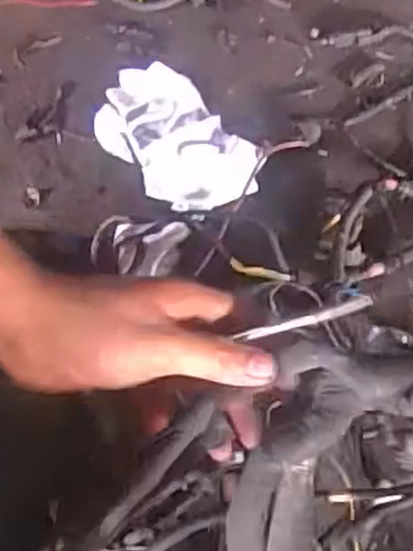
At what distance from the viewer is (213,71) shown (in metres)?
0.947

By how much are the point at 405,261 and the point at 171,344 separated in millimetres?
548

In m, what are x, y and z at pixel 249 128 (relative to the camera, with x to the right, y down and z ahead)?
(0.053, -0.186, 0.914)

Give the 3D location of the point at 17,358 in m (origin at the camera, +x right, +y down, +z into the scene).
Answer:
(-0.093, 0.041, 0.357)

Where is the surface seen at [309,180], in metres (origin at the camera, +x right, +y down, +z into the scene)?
(0.122, -0.113, 0.867)

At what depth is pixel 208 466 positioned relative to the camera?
0.695 metres

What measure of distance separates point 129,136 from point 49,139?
0.324 ft

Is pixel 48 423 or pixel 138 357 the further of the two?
pixel 48 423

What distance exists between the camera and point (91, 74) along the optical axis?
92.5cm

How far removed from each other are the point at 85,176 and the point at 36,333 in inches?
21.93

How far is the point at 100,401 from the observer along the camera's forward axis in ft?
2.410

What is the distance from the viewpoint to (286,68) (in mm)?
959

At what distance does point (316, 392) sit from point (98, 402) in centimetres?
38.6

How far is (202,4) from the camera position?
0.985m

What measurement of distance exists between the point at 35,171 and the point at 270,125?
29.8 cm

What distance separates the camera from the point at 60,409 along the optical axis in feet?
2.421

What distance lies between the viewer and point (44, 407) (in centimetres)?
73.9

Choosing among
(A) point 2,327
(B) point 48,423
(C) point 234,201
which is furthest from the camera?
(C) point 234,201

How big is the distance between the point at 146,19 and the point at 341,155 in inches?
12.89

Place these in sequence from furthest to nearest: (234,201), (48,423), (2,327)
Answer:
(234,201) > (48,423) > (2,327)

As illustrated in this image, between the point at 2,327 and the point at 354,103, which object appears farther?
the point at 354,103

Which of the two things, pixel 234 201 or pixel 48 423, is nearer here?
pixel 48 423

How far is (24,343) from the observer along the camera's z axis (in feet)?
1.140
